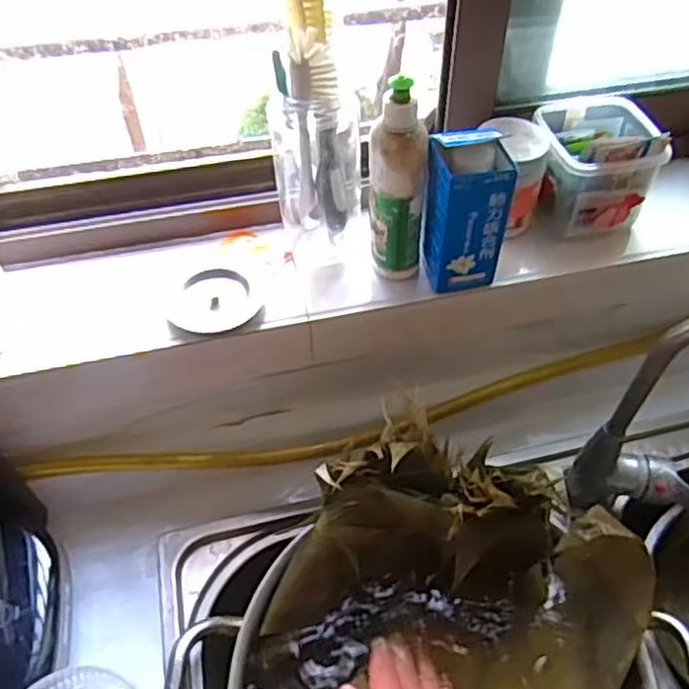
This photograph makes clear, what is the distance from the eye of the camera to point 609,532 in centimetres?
53.9

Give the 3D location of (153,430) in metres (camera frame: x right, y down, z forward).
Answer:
(-0.176, 0.079, 0.653)

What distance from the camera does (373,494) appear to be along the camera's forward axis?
0.56 meters

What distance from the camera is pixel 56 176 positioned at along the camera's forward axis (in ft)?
2.15

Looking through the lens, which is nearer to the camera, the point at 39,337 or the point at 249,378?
the point at 39,337

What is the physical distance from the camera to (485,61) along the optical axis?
57.6 cm

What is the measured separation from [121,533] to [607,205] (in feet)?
1.81

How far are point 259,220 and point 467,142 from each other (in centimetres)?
24.2

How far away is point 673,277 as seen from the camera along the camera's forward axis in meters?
0.85

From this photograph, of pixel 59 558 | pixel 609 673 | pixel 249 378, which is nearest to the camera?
pixel 609 673

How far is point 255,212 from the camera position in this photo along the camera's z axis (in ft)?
2.21

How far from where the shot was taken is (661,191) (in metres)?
0.74

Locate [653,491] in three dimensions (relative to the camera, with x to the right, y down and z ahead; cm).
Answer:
(28.1, 13.3, 61.3)

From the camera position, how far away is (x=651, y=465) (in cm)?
62.1

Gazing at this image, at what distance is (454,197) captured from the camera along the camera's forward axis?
520 mm

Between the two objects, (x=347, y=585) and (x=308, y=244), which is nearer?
(x=347, y=585)

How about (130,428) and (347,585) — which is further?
(130,428)

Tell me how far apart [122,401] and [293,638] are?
1.121ft

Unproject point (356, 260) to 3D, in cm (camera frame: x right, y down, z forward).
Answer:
(1.2, -7.9, 63.7)

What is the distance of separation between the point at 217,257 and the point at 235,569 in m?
0.28

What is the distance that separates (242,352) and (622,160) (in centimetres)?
38.7

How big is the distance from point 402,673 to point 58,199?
0.51 meters

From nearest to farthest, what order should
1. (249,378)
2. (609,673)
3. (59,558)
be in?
(609,673) < (59,558) < (249,378)
